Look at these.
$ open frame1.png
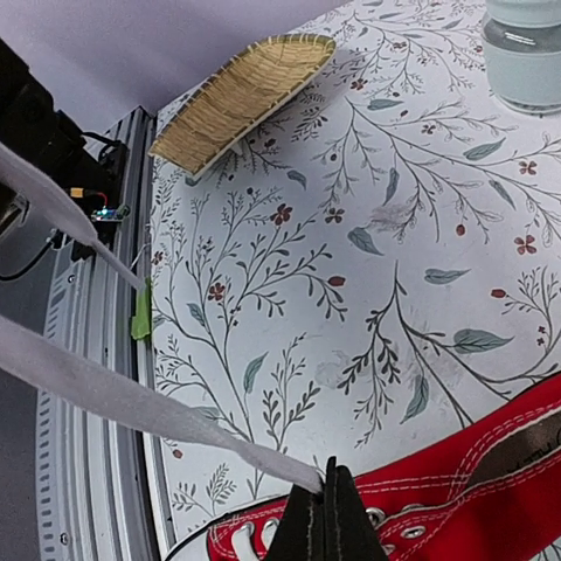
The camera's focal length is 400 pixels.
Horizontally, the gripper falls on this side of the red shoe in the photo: left
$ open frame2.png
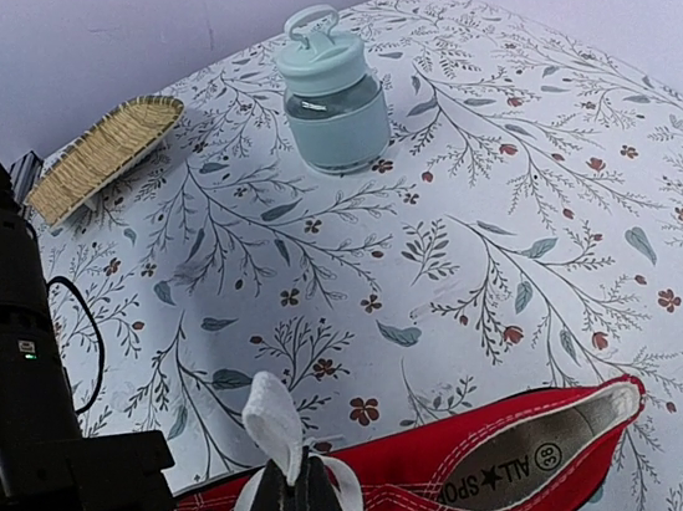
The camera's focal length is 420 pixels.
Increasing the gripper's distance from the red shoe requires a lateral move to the left.
